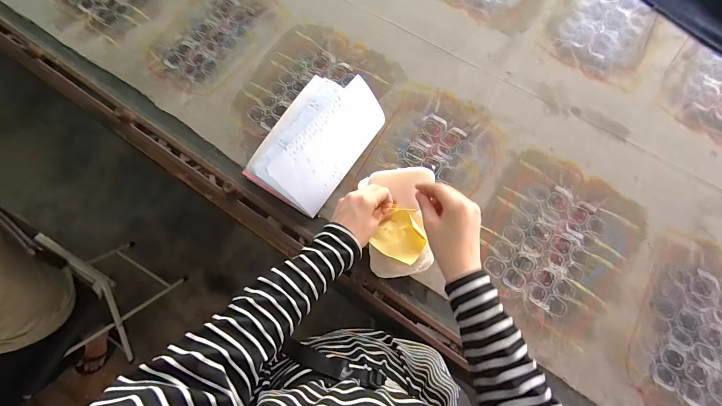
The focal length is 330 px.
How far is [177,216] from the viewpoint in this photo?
1.481m

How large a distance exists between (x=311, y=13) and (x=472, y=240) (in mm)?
697

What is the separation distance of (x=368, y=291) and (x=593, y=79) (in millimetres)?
689

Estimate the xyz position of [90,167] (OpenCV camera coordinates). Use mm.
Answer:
(-1191, -158, 1473)

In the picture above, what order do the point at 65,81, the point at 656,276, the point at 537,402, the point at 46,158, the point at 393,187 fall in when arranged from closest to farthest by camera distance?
the point at 537,402 → the point at 393,187 → the point at 656,276 → the point at 65,81 → the point at 46,158

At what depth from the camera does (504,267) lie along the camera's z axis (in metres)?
0.648

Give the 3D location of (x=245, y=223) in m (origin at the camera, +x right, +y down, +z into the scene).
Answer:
(-0.244, 0.043, 0.710)

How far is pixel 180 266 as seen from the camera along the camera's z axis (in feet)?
4.798

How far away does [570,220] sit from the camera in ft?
2.206

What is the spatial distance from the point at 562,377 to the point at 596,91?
1.982 ft

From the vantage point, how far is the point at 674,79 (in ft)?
2.454

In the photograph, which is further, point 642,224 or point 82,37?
point 82,37

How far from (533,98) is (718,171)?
1.307 ft

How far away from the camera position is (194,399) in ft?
1.013

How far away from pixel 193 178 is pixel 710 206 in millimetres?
1053

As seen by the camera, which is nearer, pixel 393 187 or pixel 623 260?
pixel 393 187

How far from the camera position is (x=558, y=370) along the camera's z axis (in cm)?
60.3

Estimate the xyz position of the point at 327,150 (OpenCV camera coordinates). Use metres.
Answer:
(-0.062, -0.098, 0.622)

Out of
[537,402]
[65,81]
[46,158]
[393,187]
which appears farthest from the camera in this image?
[46,158]

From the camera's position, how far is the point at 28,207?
54.09 inches

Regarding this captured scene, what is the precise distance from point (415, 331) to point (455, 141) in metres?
0.398

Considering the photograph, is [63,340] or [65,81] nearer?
[65,81]

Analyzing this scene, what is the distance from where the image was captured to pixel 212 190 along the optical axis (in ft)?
2.308
